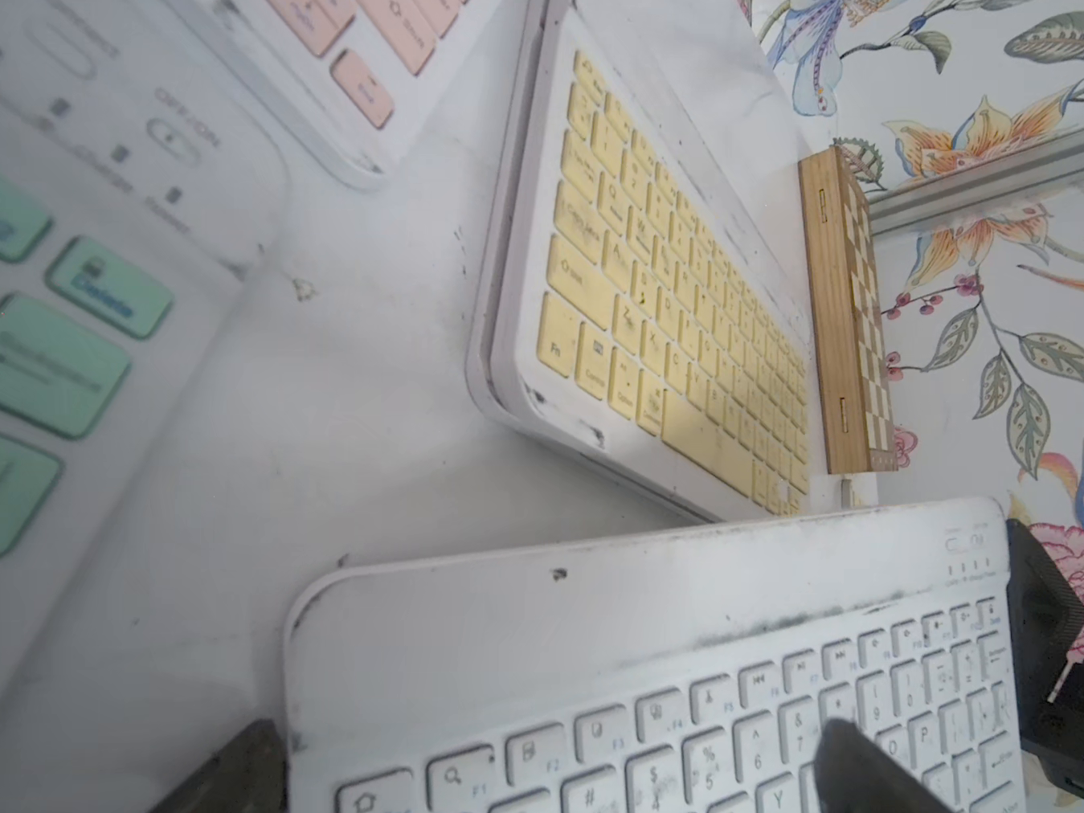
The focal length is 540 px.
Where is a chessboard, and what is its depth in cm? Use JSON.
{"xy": [842, 260], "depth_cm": 41.5}
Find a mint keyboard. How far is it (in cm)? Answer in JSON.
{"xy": [11, 296], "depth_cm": 7.5}
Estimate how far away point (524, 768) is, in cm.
10.4
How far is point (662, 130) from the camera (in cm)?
19.9
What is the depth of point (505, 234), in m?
0.149
